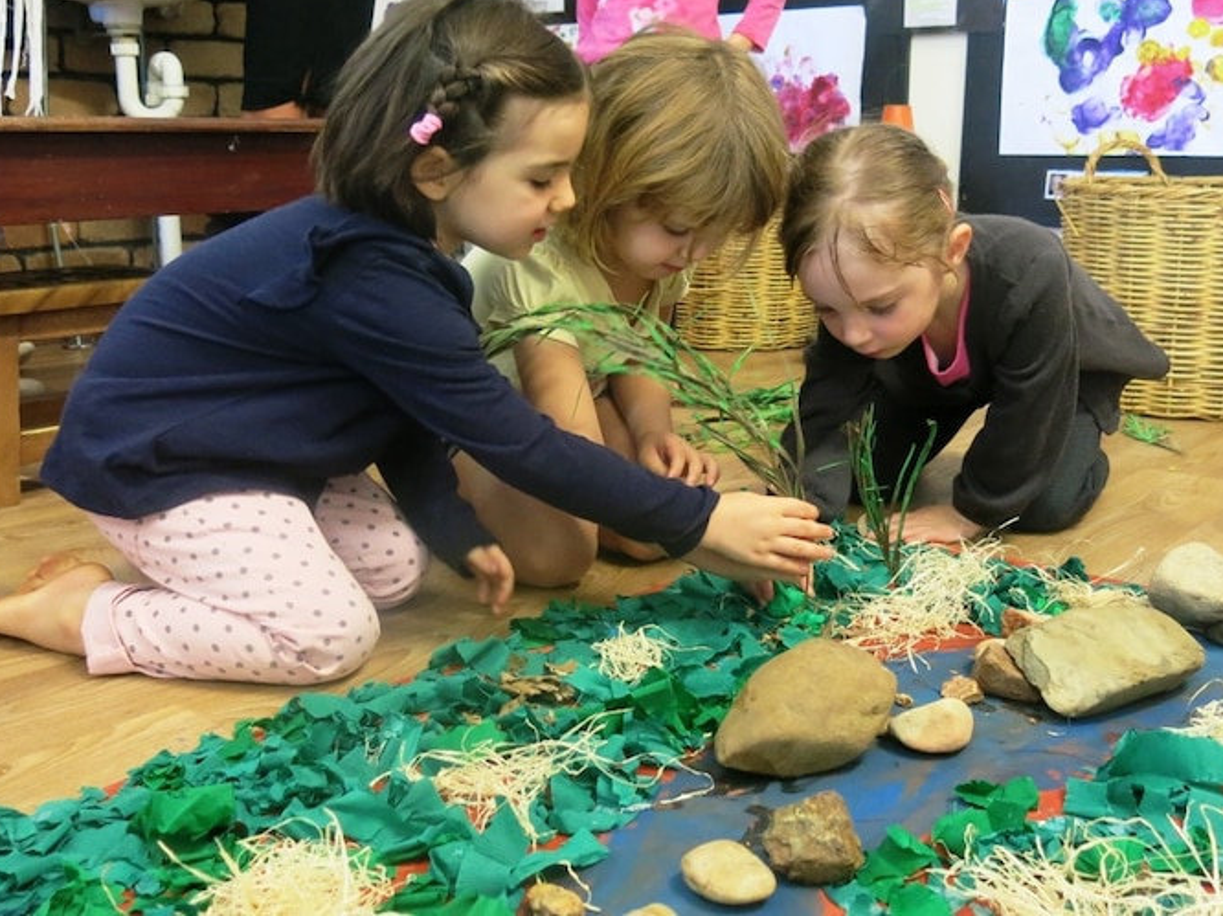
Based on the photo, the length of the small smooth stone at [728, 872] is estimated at 7 cm.
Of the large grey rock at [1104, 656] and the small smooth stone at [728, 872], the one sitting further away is the large grey rock.
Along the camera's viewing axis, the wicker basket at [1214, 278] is 272 cm out.
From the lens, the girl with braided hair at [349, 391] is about 180 cm away.
